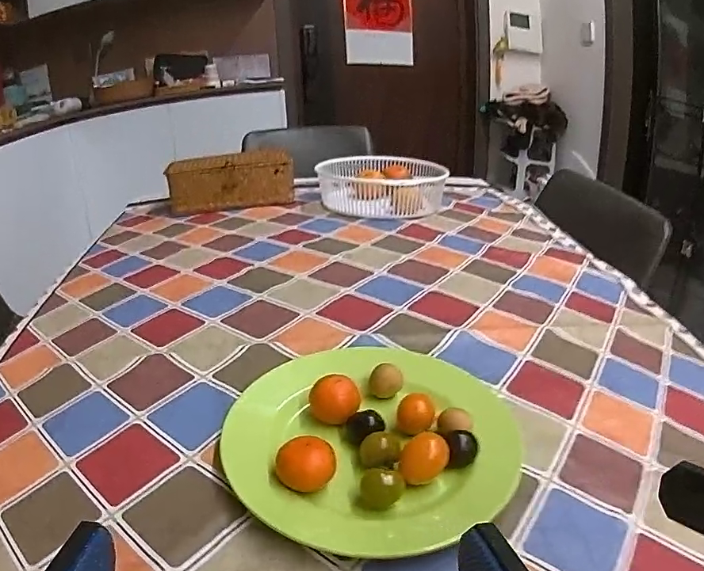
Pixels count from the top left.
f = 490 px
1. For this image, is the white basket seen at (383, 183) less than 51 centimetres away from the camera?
no
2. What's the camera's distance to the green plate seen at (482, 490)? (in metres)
0.296 metres
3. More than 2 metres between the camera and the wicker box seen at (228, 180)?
no
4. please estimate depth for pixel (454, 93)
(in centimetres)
242.0 centimetres
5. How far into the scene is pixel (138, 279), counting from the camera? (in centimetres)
66.1 centimetres
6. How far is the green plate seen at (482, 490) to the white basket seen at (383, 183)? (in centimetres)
62.9 centimetres
